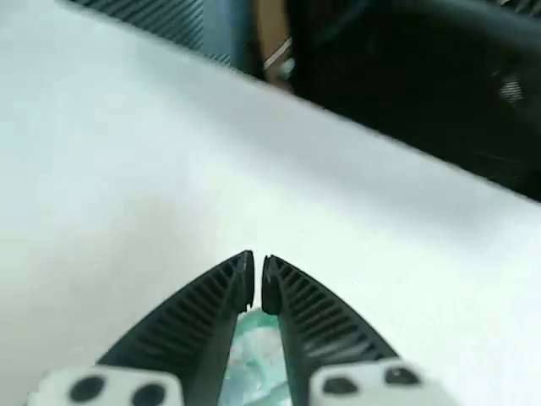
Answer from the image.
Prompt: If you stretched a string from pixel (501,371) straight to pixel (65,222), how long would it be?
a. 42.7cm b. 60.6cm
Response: a

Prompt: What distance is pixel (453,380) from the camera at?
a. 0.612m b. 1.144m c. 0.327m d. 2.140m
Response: c

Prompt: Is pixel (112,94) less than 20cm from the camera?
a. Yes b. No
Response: b

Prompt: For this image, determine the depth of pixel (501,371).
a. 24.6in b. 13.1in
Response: b

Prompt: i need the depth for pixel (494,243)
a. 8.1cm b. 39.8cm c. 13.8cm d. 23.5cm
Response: b

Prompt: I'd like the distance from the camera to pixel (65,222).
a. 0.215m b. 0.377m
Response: b

